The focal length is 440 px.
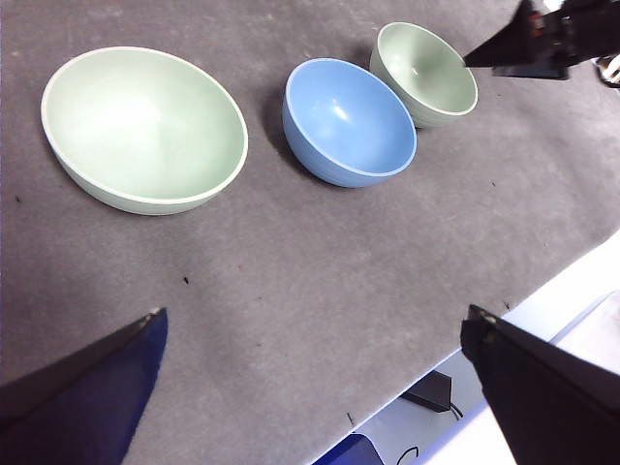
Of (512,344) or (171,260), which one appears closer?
(512,344)

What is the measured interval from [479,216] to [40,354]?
43.8 cm

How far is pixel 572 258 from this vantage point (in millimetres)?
545

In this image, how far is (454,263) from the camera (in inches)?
17.93

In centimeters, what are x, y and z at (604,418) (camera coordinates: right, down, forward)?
(4.5, 2.9, 7.0)

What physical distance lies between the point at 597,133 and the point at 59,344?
2.698ft

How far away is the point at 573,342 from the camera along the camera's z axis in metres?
0.479

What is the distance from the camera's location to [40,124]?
33.7cm

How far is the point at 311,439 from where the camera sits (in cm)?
30.5

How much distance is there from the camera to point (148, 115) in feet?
1.206

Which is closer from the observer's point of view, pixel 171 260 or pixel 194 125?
pixel 171 260

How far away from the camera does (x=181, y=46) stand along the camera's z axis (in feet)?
1.428

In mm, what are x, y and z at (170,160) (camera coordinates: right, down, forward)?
(-121, -60, 363)

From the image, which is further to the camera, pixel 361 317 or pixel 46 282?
pixel 361 317

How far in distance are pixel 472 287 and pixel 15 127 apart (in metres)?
0.423

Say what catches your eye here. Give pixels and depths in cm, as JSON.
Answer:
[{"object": "blue bowl", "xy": [349, 122], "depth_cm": 46.8}]

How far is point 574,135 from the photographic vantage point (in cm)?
70.6

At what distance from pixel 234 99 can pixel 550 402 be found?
1.336 ft
